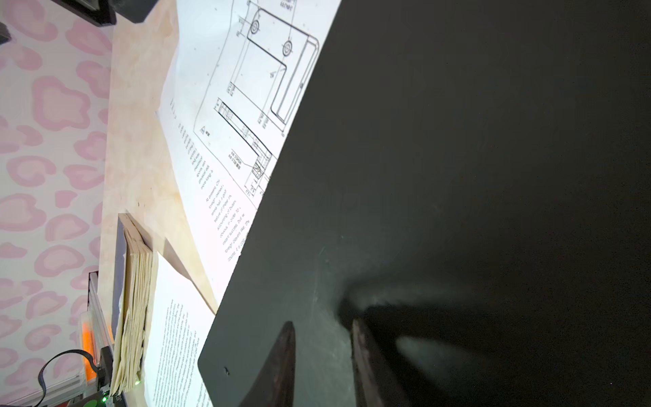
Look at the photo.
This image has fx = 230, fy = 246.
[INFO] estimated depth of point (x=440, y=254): 3.1 inches
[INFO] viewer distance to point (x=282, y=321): 5.0 inches
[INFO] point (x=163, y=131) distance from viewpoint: 9.6 inches
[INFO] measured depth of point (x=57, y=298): 20.6 inches
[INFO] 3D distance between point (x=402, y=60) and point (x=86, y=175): 26.6 inches
